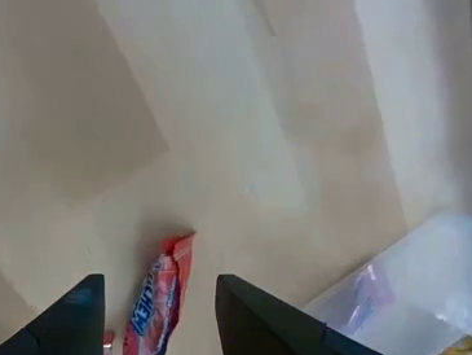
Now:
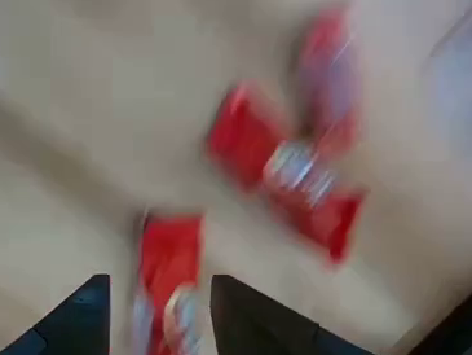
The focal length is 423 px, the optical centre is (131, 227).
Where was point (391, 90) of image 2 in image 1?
out of view
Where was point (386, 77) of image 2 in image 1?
out of view
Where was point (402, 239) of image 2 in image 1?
out of view
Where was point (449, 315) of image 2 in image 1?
out of view
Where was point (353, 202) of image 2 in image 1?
out of view
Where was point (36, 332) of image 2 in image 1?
on the gripper
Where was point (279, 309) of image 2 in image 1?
on the gripper
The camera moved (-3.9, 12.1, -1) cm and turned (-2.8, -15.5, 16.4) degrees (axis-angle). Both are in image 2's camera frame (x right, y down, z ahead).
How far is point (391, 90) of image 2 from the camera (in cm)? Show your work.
Same point in image 1: out of view, so can't triangulate
Depth ≈ 19.2 cm
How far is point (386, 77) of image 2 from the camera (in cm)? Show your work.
Same point in image 1: out of view, so can't triangulate
Depth ≈ 18.9 cm
